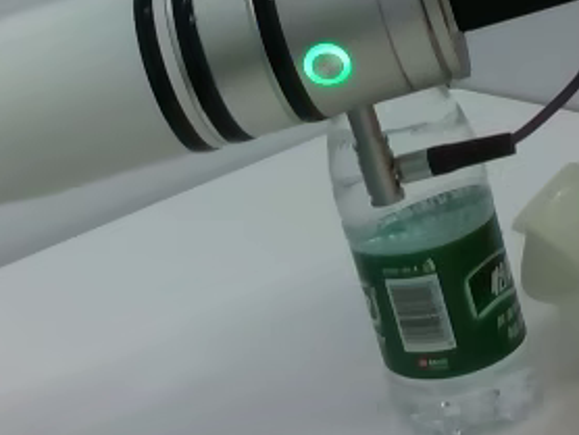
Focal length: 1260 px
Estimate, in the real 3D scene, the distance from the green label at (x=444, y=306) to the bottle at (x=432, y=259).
2.0 cm
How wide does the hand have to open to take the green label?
5.6 cm
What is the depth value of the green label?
47.9 cm
